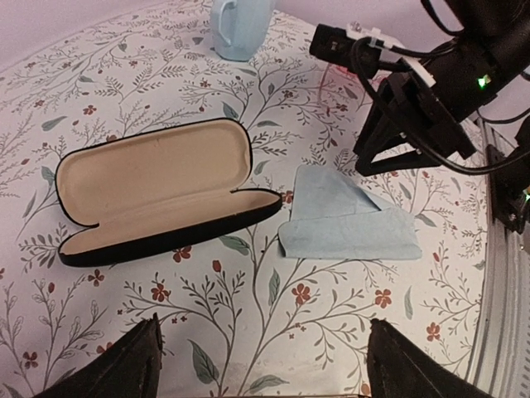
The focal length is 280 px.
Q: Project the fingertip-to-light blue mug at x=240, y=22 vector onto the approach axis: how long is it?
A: Around 30.8 centimeters.
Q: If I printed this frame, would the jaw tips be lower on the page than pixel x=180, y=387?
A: No.
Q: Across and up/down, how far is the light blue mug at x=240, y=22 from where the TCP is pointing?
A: 2.9 centimeters left, 14.9 centimeters up.
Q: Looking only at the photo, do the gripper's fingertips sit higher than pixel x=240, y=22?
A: No.
